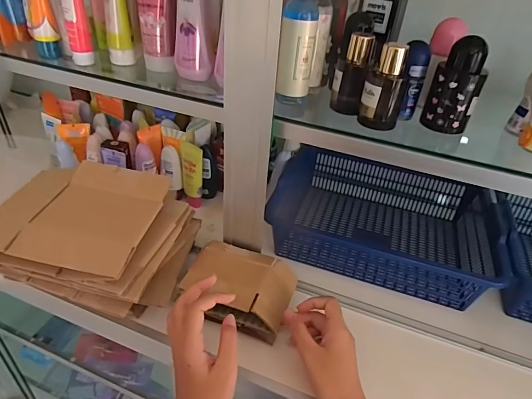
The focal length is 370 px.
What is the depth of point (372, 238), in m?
0.595
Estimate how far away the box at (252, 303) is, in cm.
49.0
